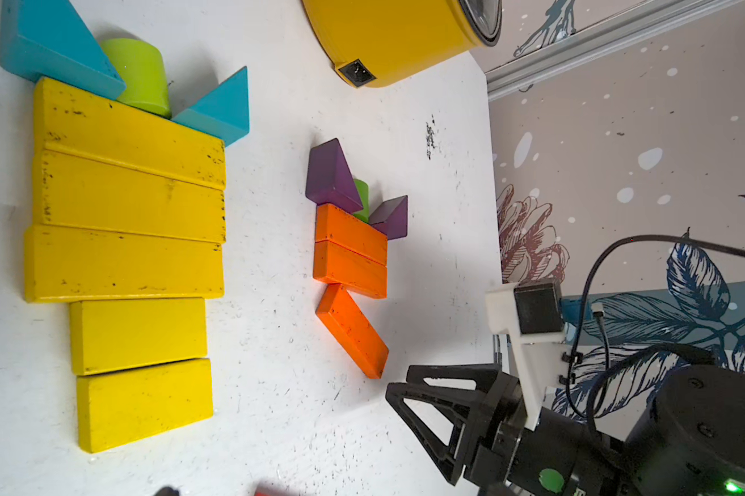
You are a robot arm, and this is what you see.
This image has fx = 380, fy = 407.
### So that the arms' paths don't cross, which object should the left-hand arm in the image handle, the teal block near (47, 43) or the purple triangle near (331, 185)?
the teal block

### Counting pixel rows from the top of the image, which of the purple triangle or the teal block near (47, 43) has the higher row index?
the purple triangle

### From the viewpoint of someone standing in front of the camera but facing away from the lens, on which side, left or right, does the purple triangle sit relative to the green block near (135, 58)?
right

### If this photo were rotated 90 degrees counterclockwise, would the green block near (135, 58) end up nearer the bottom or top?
bottom

